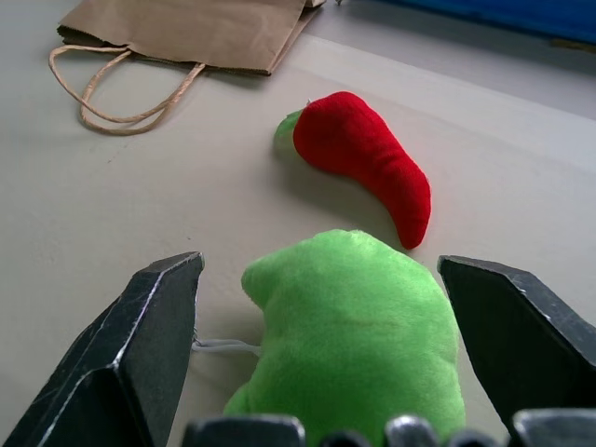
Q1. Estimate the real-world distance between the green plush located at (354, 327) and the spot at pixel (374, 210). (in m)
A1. 0.111m

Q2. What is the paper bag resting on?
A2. The paper bag is lying on a pale, flat surface.

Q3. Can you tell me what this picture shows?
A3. A gripper with dark jaws is positioned around a green plush toy on a pale surface, with a red chili-shaped plush and a brown paper bag nearby.

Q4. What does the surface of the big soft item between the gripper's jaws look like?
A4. Smooth, fuzzy plush

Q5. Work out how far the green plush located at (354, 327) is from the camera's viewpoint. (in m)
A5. 0.118m

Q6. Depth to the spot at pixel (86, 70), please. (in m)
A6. 0.311m

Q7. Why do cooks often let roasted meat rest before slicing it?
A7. Resting helps the meat hold on to more of its juices when it is cut.

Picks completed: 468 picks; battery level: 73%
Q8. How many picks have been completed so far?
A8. 468 picks

